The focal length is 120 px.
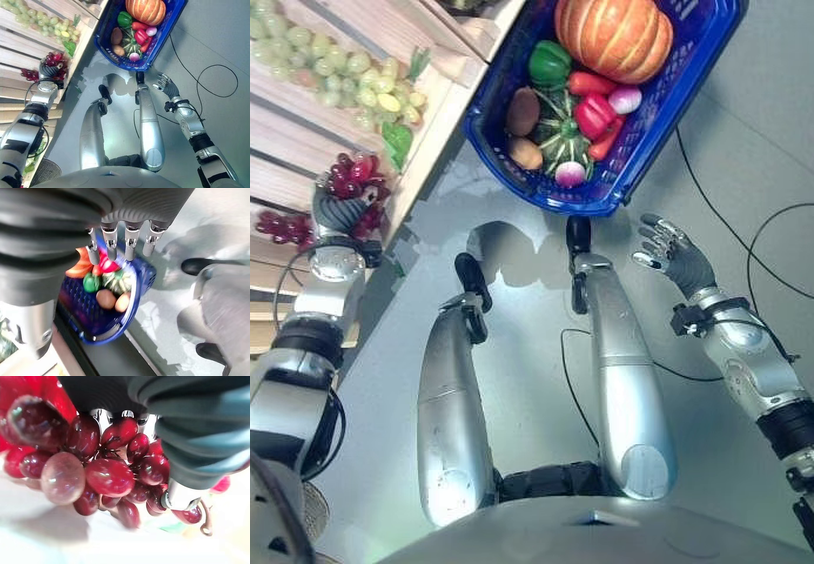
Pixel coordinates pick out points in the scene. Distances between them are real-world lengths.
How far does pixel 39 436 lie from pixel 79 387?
42 millimetres

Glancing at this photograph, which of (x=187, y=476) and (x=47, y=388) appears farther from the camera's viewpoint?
(x=47, y=388)

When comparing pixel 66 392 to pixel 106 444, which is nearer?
pixel 66 392

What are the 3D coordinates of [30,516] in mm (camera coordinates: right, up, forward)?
(-105, -42, 133)

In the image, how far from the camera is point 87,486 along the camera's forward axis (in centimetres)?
9.0

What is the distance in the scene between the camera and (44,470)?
0.253 ft

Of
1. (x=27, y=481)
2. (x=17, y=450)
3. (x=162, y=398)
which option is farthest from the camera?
(x=27, y=481)

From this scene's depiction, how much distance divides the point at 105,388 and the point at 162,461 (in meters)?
0.053

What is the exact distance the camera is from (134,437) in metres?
0.095

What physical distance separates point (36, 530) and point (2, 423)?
0.102 m

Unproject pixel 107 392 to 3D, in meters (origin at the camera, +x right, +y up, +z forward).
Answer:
(-0.010, 0.043, 0.063)

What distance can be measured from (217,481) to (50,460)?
96 mm

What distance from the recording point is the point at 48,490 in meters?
0.078

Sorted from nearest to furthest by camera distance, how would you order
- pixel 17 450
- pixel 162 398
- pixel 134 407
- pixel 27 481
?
1. pixel 162 398
2. pixel 134 407
3. pixel 17 450
4. pixel 27 481

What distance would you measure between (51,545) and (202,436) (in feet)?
0.506

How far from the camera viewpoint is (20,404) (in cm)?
7.5

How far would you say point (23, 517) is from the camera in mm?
130

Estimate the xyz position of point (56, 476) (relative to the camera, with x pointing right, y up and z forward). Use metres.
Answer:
(-0.043, 0.001, 0.076)

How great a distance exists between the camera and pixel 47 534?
0.128 metres

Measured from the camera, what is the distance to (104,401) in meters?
0.071

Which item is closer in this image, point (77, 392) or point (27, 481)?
point (77, 392)

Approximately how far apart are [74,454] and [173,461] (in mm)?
63

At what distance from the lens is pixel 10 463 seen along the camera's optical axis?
3.93 inches
